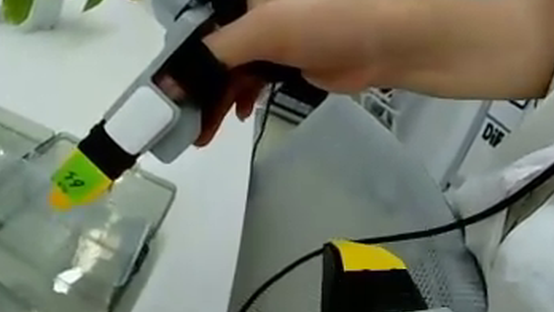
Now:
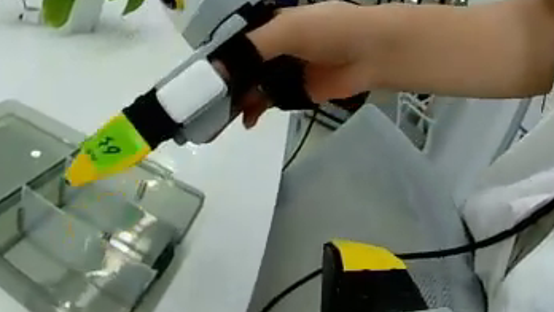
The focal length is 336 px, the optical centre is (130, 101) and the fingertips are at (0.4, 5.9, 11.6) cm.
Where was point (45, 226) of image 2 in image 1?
[11, 226]
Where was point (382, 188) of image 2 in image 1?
[358, 175]
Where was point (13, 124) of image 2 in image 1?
out of view
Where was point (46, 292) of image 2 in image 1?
[17, 295]
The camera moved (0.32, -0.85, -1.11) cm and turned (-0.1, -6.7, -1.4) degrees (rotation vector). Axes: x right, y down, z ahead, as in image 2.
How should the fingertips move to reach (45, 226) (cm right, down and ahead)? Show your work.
Same point in image 1: (11, 226)
Lens distortion: too large to triangulate
Depth: about 23.0 cm
Right of the camera: about -6.3 cm
Down from the camera: about 9.2 cm
From the fingertips = (right, down, depth) - fingertips = (-6.3, 9.2, 23.0) - (0.4, 5.9, 11.6) = (-6.7, 3.3, 11.4) cm
Between the fingers? no
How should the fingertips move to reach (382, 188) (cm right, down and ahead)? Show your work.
Same point in image 1: (358, 175)
Lens distortion: too large to triangulate
Depth: about 23.2 cm
Right of the camera: about 22.7 cm
Down from the camera: about 7.8 cm
From the fingertips = (right, down, depth) - fingertips = (22.7, 7.8, 23.2) - (0.4, 5.9, 11.6) = (22.3, 1.9, 11.6) cm
Between the fingers? no
